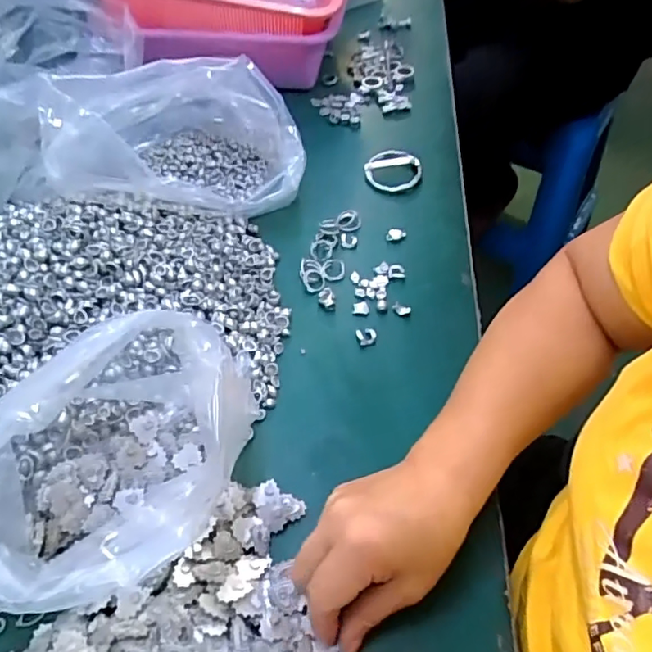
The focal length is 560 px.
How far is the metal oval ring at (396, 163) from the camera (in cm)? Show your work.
Edge pixels: (363, 171), (422, 171)
True size ~ 6.2 cm
Size in pixels = 422 - 363 = 59 px
Depth = focal length * true size / size in pixels = 560 * 6.2 / 59 = 58.8 cm
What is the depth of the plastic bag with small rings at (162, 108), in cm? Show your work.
Edge pixels: (41, 146), (301, 138)
True size ~ 24.7 cm
Size in pixels = sqrt((301 - 41)**2 + (146 - 138)**2) = 260 px
Depth = focal length * true size / size in pixels = 560 * 24.7 / 260 = 53.2 cm
